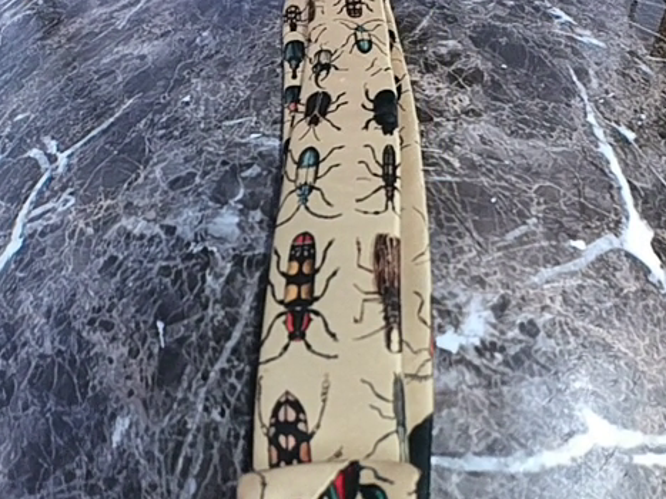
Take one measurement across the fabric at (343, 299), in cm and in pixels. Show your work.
Real span ≈ 4.1 cm
Edges: (269, 297), (430, 302)
Span in the image = √((430 − 269)² + (302 − 297)²) = 161 px
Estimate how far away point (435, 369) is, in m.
0.119
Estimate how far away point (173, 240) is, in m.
0.148
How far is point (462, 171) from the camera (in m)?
0.154
